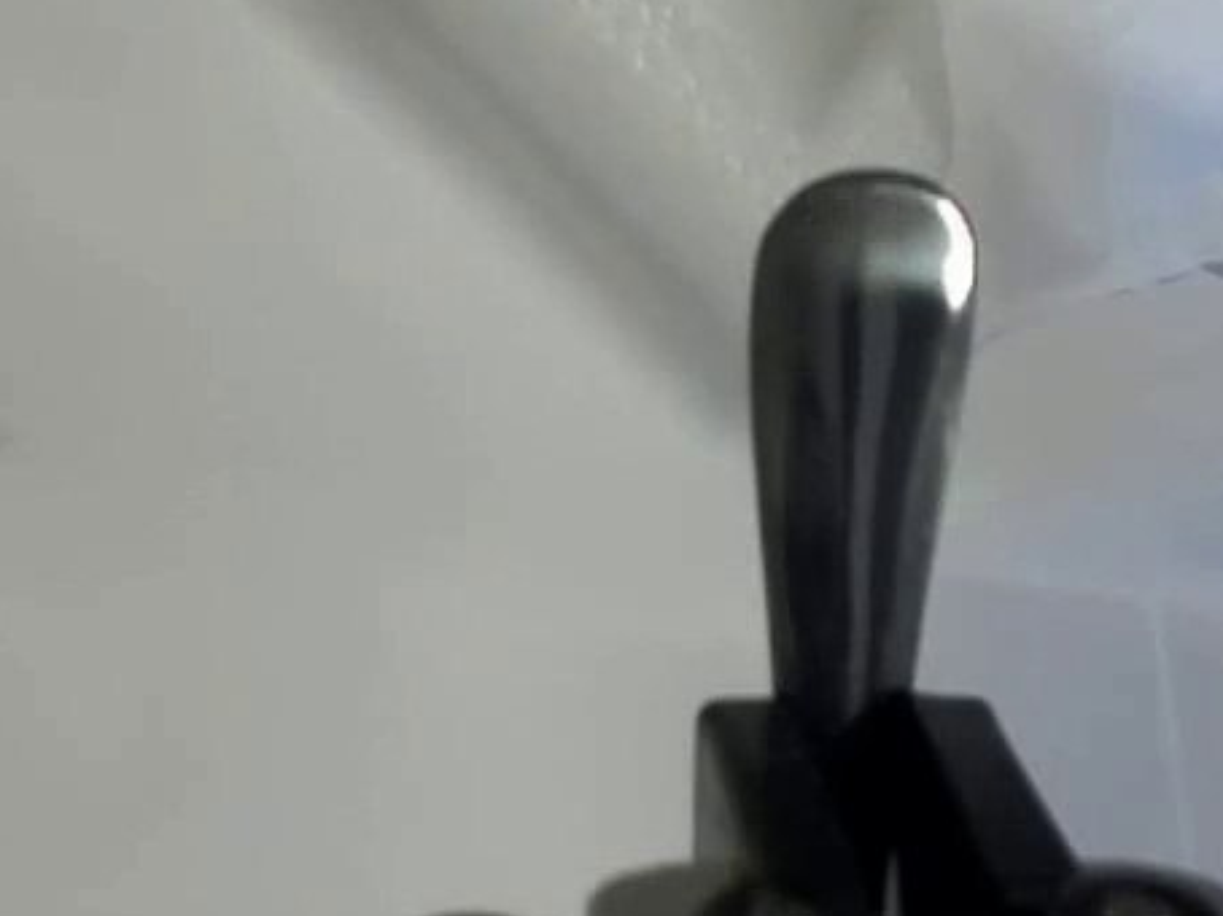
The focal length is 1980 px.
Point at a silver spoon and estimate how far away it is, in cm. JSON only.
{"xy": [863, 421], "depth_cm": 16.6}
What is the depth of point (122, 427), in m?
0.28
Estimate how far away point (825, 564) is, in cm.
16.9
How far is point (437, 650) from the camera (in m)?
0.30
